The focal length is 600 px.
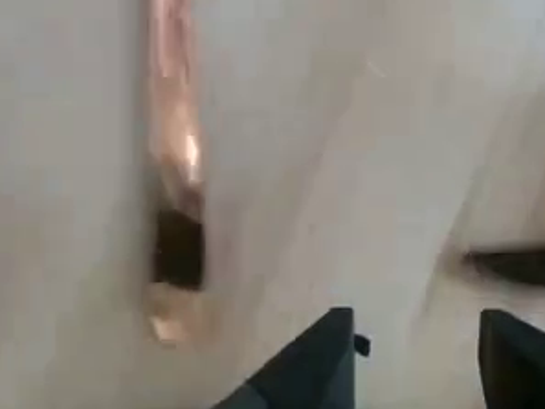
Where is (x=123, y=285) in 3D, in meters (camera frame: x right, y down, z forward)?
(-0.030, 0.017, 0.127)

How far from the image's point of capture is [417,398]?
0.153 meters

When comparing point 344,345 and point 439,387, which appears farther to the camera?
point 439,387

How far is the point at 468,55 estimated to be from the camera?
0.540ft

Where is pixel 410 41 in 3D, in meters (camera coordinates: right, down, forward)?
(0.037, -0.044, 0.157)

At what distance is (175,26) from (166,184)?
3.4 centimetres

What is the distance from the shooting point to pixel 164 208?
13.1 cm

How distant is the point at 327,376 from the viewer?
0.246 ft

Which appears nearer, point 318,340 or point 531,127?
point 318,340

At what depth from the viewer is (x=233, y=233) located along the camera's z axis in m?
0.137

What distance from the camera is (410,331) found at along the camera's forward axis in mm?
153

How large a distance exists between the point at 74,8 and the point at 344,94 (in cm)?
6.2

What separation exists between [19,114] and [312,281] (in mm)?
70

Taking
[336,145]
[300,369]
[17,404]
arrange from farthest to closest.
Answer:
[336,145], [17,404], [300,369]

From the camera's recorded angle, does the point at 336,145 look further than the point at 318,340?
Yes

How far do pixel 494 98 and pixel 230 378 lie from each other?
107 mm

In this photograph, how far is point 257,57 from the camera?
0.141 meters

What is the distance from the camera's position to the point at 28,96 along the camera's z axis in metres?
0.123

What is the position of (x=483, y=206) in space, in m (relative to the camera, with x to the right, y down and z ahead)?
(0.061, 0.000, 0.164)

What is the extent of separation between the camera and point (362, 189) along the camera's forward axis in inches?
5.88

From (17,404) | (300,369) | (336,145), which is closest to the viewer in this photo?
(300,369)

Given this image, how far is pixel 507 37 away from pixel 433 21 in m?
0.027

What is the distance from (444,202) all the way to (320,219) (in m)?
0.039
